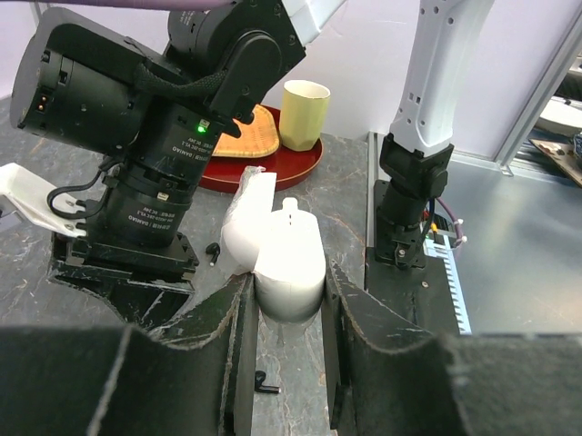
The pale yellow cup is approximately 7.8 centimeters in width.
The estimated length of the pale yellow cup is 12.7 centimeters.
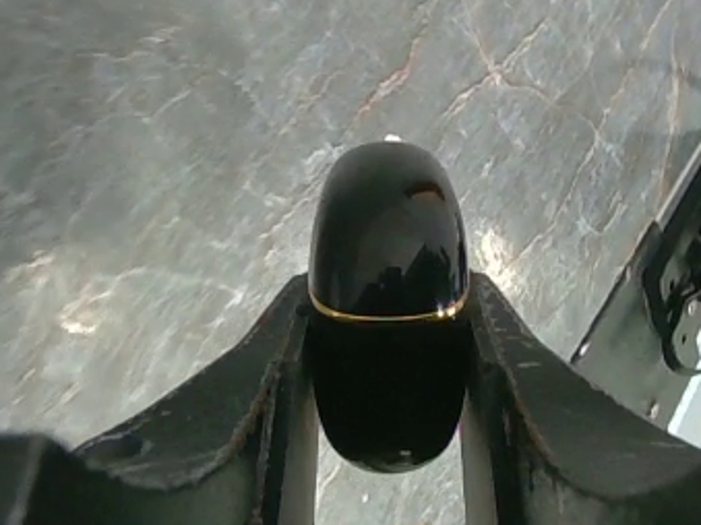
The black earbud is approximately 2.1 centimeters in width.
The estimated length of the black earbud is 4.9 centimeters.
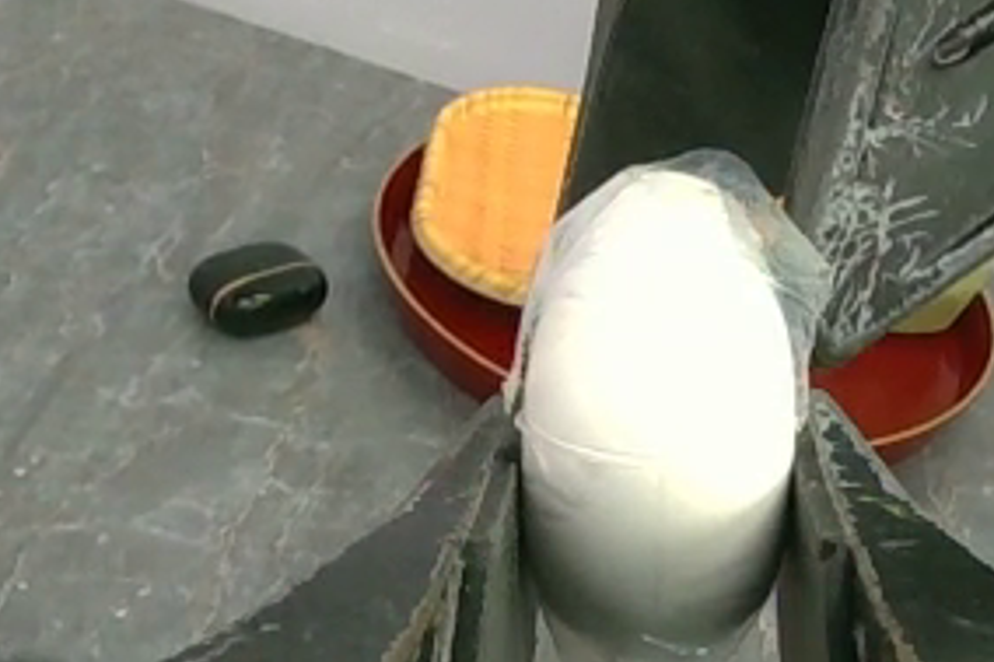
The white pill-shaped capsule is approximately 2.5 centimeters in width.
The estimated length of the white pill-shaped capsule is 4.6 centimeters.
